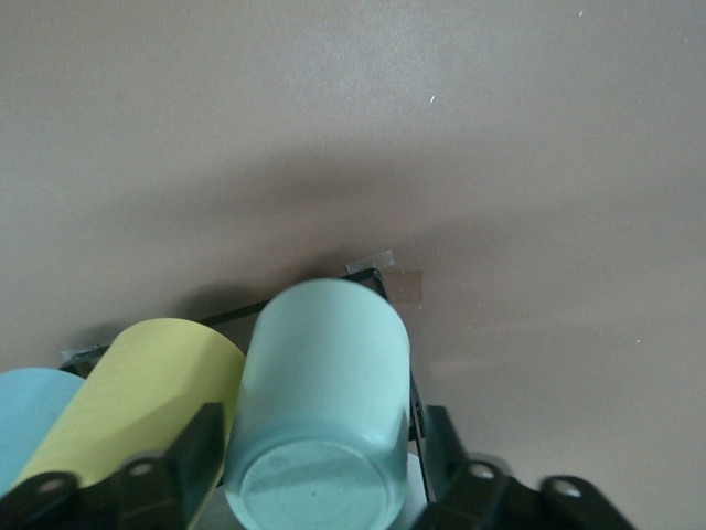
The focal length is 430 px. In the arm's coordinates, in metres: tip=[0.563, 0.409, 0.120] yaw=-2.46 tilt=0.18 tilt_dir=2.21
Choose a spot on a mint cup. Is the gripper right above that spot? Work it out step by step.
Mint cup: at (327, 377)
Where the gripper would land: (327, 422)
Offset right in the image: about 0.001 m
Offset up in the image: about 0.029 m
Image right, in the arm's axes = (cos(yaw), sin(yaw)) = (cos(-2.46), sin(-2.46)) = (-0.777, -0.630)
Image up, in the arm's axes = (-sin(yaw), cos(yaw)) = (0.630, -0.777)
Move = offset right * image right + offset up * image up = 0.001 * (-0.777, -0.630) + 0.029 * (0.630, -0.777) = (0.017, -0.023) m
Target = tip + move = (0.563, 0.409) + (0.017, -0.023) = (0.580, 0.386) m
Length of the move = sqrt(0.017^2 + (-0.023)^2) = 0.029 m
Lined up (within 0.02 m)? 0.029 >= 0.02, so no
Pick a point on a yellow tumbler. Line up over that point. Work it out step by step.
Yellow tumbler: at (145, 387)
Where the gripper would land: (327, 422)
Offset right in the image: about -0.070 m
Offset up in the image: about 0.013 m
Image right, in the arm's axes = (cos(yaw), sin(yaw)) = (cos(-2.46), sin(-2.46)) = (-0.777, -0.630)
Image up, in the arm's axes = (-sin(yaw), cos(yaw)) = (0.630, -0.777)
Move = offset right * image right + offset up * image up = -0.070 * (-0.777, -0.630) + 0.013 * (0.630, -0.777) = (0.063, 0.034) m
Target = tip + move = (0.563, 0.409) + (0.063, 0.034) = (0.626, 0.443) m
Length of the move = sqrt(0.063^2 + 0.034^2) = 0.072 m
Lined up before the move (within 0.02 m)? 0.072 >= 0.02, so no
